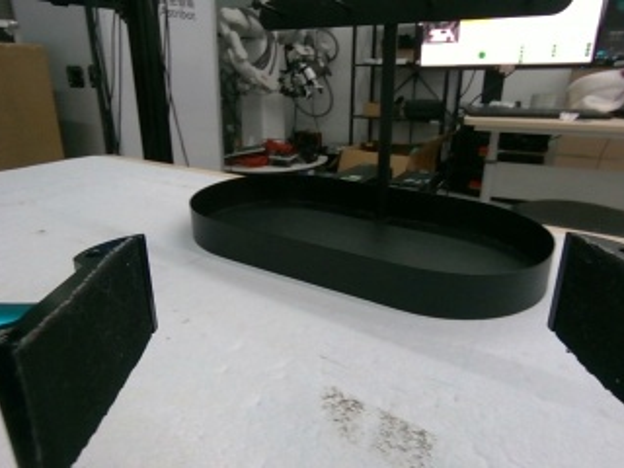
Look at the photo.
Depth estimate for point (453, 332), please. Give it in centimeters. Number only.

23.6

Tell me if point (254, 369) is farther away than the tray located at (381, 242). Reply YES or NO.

NO

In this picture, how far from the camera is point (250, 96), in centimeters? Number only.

317.6

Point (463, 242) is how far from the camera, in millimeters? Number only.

357

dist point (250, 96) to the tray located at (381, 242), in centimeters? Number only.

305.1

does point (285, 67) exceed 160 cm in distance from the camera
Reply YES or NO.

YES

